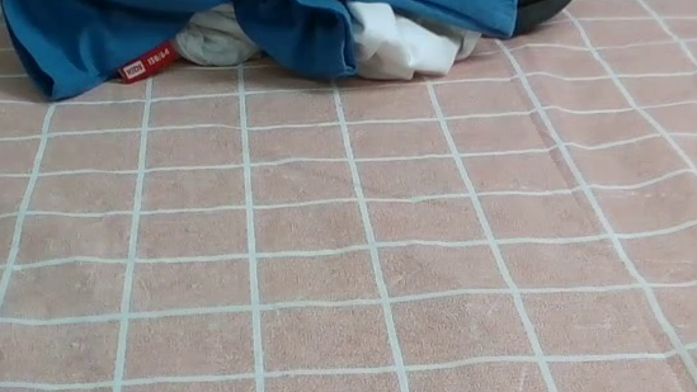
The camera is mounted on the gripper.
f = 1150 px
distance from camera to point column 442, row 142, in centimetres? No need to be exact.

I'd say 55 centimetres.

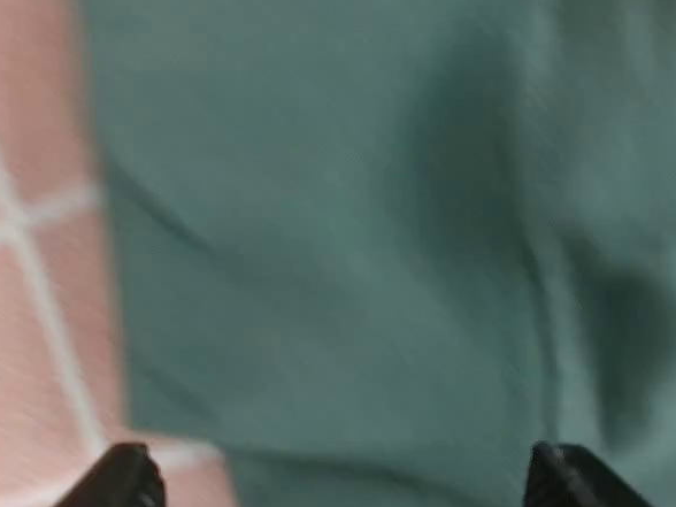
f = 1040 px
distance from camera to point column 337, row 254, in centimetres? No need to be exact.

I'd say 14 centimetres.

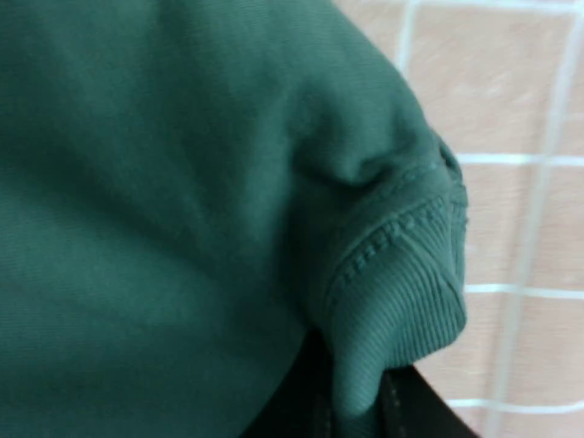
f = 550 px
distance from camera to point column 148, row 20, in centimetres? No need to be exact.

I'd say 13 centimetres.

